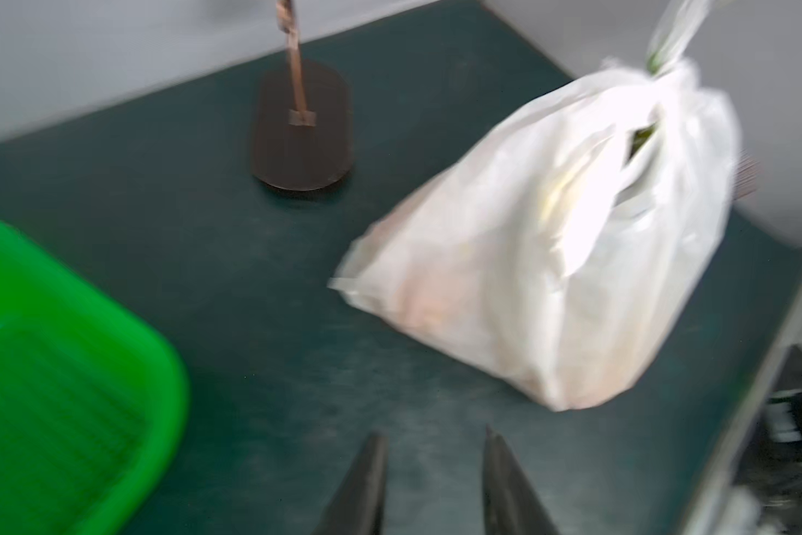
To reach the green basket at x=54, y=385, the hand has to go left.
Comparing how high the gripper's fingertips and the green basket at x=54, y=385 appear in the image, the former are lower.
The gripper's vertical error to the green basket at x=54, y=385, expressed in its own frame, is 0.143 m down.
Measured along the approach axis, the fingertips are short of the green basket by 0.157 m.
